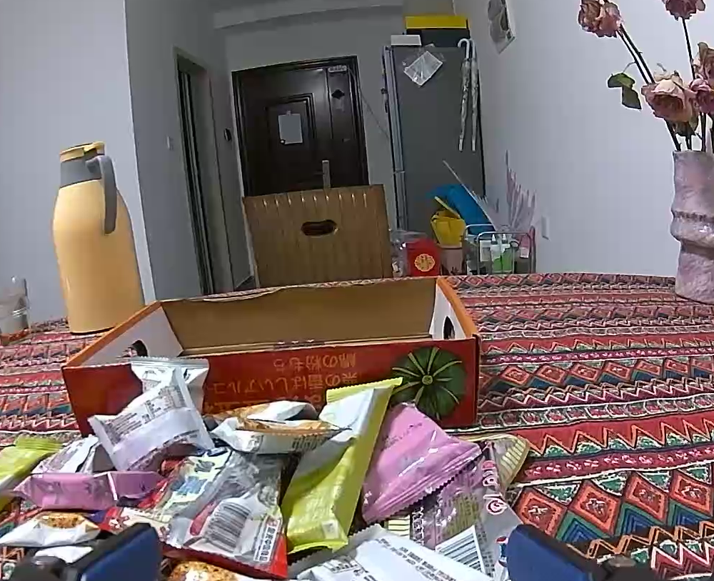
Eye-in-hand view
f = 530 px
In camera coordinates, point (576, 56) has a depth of 1.51m.
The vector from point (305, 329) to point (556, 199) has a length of 1.59m.
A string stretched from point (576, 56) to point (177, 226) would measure 2.70m.
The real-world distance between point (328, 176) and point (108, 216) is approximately 4.42m.
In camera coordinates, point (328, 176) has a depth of 5.07m.
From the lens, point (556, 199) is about 1.90m away.
